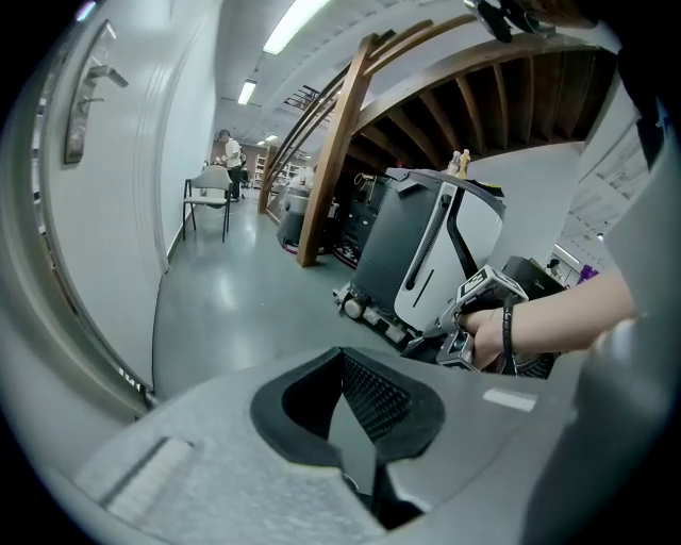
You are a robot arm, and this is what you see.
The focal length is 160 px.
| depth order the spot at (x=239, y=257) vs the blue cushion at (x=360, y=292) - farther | no blue cushion in view |
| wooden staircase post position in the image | (x=337, y=138) |
